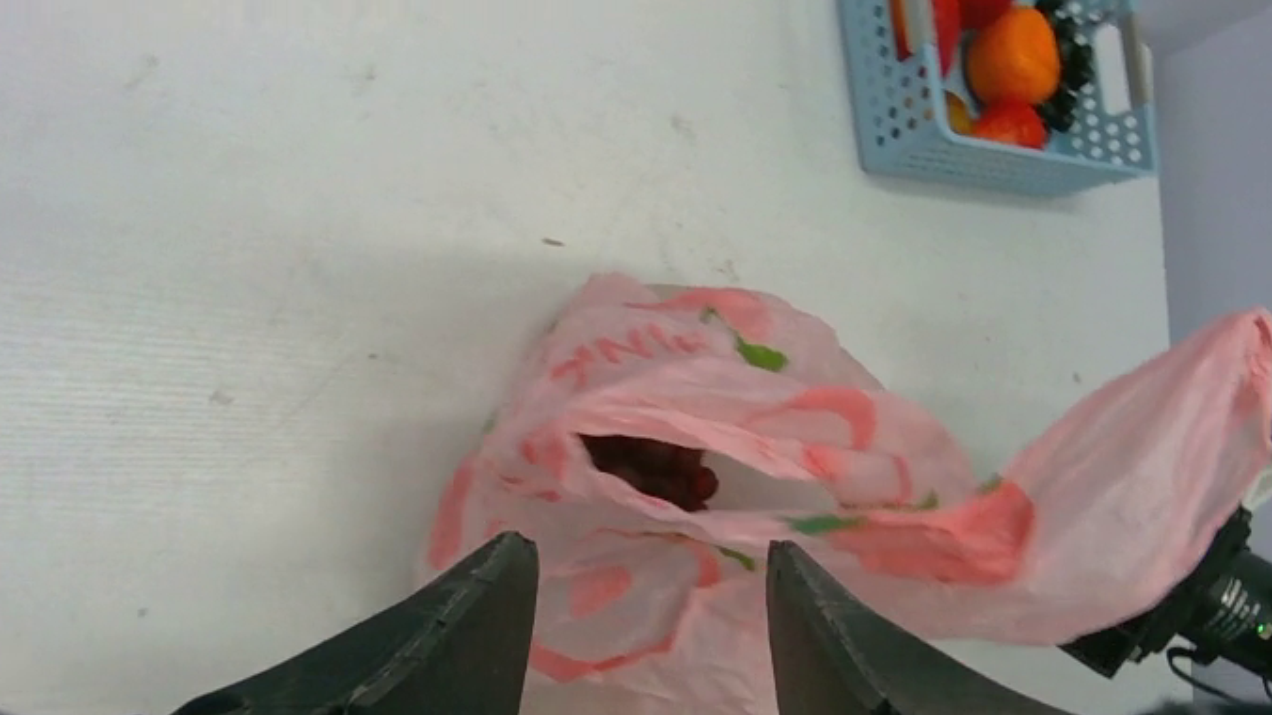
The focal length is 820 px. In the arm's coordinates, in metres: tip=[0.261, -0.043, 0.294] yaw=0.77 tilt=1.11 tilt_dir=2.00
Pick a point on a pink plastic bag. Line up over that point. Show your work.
Pink plastic bag: pixel (1026, 557)
Going straight down, the gripper lands at: (327, 551)
Gap right in the image ≈ 0.118 m
Gap up in the image ≈ 0.000 m
Image right, in the arm's axes = (cos(yaw), sin(yaw)) = (cos(0.77), sin(0.77)) = (0.718, 0.696)
Image up, in the arm's axes = (-sin(yaw), cos(yaw)) = (-0.696, 0.718)
Move = gap right × image right + gap up × image up = 0.118 × (0.718, 0.696) + 0.000 × (-0.696, 0.718) = (0.085, 0.082) m
Goal = tip + move = (0.261, -0.043) + (0.085, 0.082) = (0.346, 0.039) m
Distance to move = √(0.085² + 0.082²) = 0.118 m
Lined up already (within 0.02 m)? 0.118 ≥ 0.02, so no
